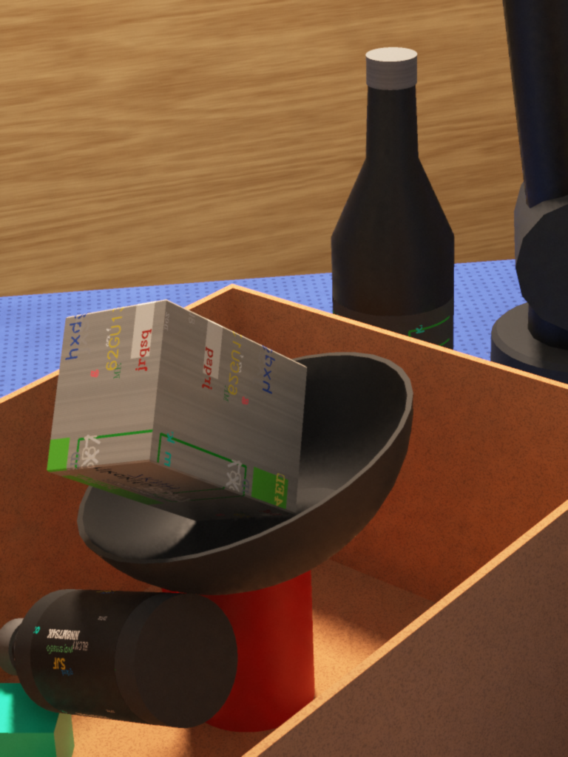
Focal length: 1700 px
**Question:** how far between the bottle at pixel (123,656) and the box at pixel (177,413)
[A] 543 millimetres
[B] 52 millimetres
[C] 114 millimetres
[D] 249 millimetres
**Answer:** [C]

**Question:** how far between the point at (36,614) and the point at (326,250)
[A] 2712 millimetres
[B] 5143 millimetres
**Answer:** [A]

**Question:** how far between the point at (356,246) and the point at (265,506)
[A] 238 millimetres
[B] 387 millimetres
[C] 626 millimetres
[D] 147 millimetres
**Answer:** [A]

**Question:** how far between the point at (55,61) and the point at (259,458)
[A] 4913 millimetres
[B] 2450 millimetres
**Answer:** [B]

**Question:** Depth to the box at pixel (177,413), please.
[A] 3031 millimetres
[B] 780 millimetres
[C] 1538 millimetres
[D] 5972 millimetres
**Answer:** [B]

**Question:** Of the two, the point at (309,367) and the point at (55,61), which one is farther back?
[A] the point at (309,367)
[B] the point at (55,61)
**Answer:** [B]

